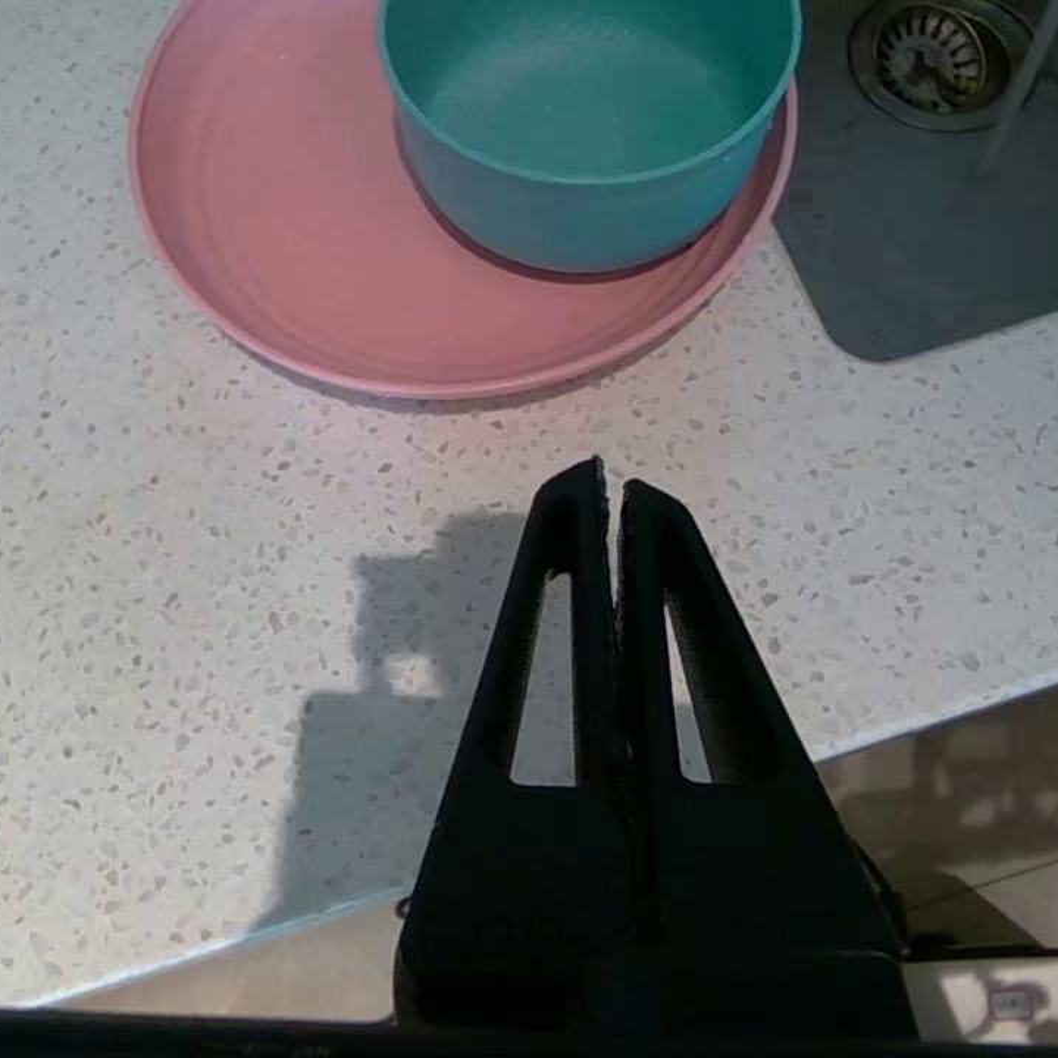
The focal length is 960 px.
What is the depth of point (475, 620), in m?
0.269
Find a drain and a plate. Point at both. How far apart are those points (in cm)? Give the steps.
Drain: pixel (935, 53), depth ≈ 31.9 cm
Plate: pixel (307, 247), depth ≈ 29.8 cm
Difference in the image plane ≈ 21.8 cm
Depth difference = 31.9 - 29.8 = 2.1 cm
Total distance = √(difference in the image plane² + depth difference²) = √(21.8² + 2.1²) = 21.9 cm
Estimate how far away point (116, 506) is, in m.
0.287
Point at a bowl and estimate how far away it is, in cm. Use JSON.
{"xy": [582, 105], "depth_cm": 30.3}
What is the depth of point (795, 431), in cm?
27.6
